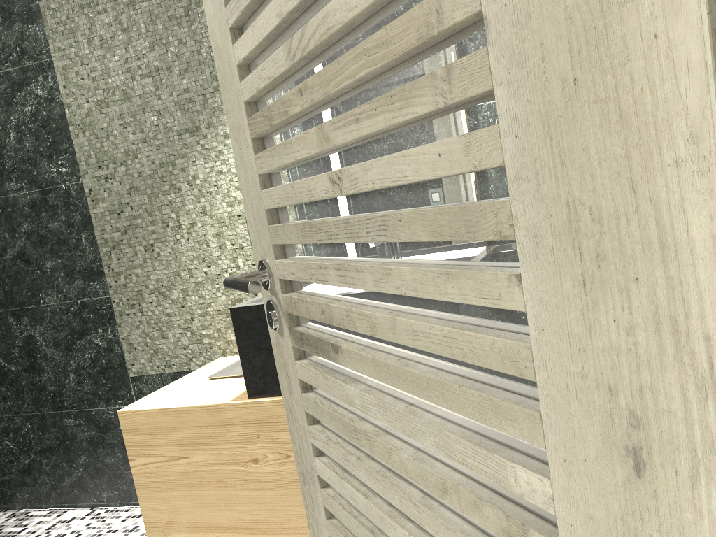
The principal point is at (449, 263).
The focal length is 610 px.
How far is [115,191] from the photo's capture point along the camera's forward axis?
2808 millimetres

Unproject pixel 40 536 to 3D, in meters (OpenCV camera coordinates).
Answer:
(-1.96, 1.31, 2.93)

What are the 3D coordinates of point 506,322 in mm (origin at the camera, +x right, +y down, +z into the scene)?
(57, 59, 609)

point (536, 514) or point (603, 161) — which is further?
point (536, 514)

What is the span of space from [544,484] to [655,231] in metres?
0.29

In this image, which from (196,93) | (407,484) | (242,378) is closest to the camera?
(407,484)

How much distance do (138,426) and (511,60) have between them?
7.20ft

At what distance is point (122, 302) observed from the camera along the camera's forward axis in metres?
2.90

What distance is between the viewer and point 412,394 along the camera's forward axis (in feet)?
2.54

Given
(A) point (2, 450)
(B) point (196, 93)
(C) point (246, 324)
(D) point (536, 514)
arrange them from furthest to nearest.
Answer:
(A) point (2, 450)
(B) point (196, 93)
(C) point (246, 324)
(D) point (536, 514)

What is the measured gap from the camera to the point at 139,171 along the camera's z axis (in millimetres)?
2767

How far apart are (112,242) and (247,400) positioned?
1.31 meters

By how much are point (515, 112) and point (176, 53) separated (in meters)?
2.58

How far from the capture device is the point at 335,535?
3.87 ft

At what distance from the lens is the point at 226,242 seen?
2.72 metres

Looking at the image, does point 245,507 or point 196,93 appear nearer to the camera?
point 245,507

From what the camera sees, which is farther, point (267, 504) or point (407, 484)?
point (267, 504)

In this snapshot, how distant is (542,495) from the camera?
1.90 ft

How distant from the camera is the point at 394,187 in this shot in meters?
0.75

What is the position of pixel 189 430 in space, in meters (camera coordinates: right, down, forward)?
(-0.91, 0.58, 2.15)

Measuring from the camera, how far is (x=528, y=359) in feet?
1.82

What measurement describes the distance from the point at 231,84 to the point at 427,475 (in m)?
0.81

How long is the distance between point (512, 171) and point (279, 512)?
196cm
